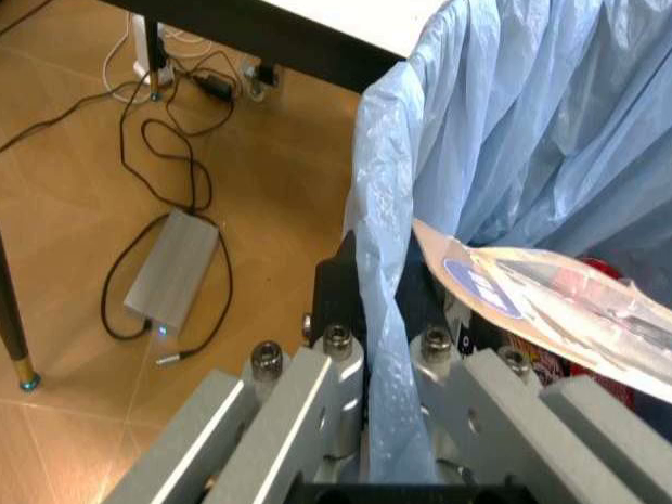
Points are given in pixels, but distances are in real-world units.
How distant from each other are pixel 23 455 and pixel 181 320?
33.8 centimetres

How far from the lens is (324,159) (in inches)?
51.05

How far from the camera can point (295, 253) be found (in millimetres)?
1085

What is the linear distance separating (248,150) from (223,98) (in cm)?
19.7

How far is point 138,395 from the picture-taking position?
79.5cm

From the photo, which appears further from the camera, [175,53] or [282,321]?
[175,53]

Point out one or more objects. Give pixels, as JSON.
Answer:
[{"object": "blue bag", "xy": [514, 131]}, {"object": "clear wrapper", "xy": [557, 304]}]

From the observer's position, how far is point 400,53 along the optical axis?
0.849ft

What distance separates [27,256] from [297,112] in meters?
0.89

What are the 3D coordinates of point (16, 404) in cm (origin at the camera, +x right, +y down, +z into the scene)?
(-65.3, 23.4, 71.9)

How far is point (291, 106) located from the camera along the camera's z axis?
1.36 metres

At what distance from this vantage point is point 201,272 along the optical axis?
0.93m

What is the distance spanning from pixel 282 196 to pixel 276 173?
76mm

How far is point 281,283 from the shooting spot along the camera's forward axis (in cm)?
102.7

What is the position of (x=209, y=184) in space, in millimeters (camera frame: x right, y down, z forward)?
(-392, -156, 1091)

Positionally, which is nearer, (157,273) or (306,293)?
(157,273)

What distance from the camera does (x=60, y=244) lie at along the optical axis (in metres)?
0.88

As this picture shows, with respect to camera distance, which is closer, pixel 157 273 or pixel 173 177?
pixel 157 273
